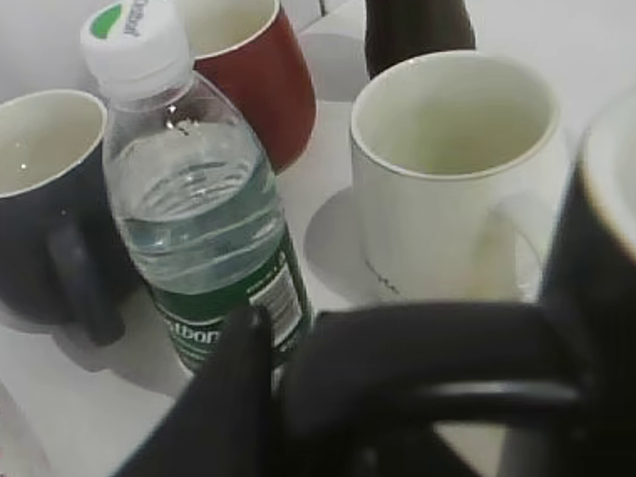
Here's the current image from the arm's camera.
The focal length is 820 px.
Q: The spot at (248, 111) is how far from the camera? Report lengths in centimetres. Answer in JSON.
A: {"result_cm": 41.6}
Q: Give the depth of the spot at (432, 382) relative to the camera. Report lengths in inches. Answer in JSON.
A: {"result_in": 3.2}
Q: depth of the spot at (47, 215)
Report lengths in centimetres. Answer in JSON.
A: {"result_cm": 34.0}
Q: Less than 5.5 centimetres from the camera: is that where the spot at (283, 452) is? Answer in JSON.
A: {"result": false}
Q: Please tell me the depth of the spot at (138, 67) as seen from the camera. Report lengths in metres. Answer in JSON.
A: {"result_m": 0.240}
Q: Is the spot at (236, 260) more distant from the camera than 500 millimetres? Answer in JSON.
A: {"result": false}
